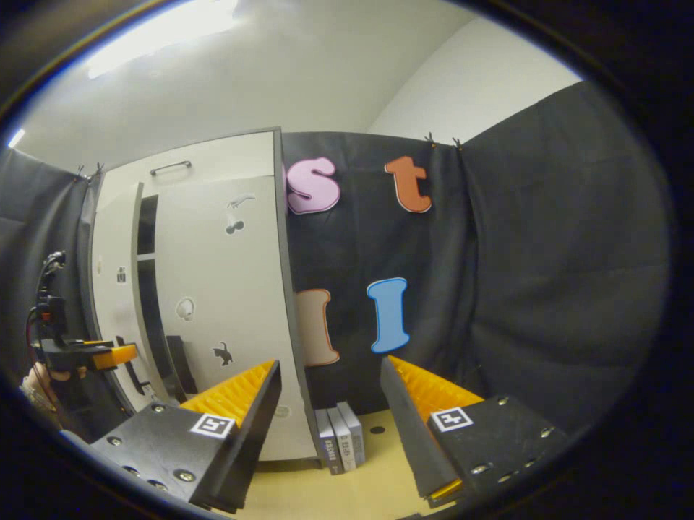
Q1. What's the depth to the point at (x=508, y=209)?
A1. About 76.6 centimetres.

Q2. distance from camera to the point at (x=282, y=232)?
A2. About 43.1 centimetres.

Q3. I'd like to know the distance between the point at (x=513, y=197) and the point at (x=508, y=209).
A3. About 6.4 centimetres.

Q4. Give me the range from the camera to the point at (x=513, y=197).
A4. About 73.4 centimetres.

